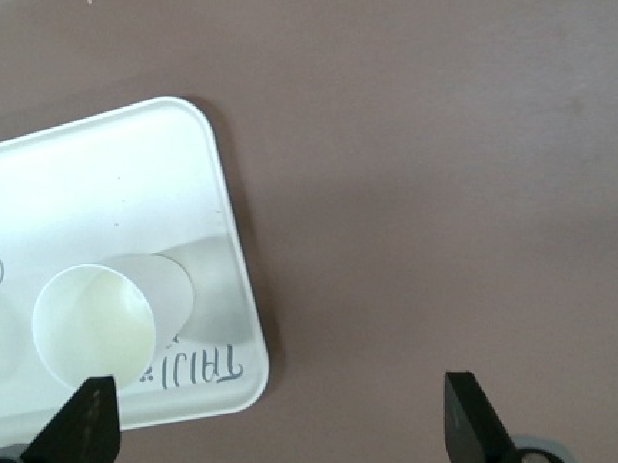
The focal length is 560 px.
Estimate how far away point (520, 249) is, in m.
0.351
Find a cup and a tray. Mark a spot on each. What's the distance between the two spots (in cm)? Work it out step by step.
Cup: at (103, 316), depth ≈ 39.5 cm
Tray: at (125, 180), depth ≈ 39.1 cm
Difference in the image plane ≈ 9.9 cm
Depth difference = 39.5 - 39.1 = 0.4 cm
Straight-line distance = √(difference in the image plane² + depth difference²) = √(9.9² + 0.4²) = 9.9 cm
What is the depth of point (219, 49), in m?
0.377
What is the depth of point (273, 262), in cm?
37.9
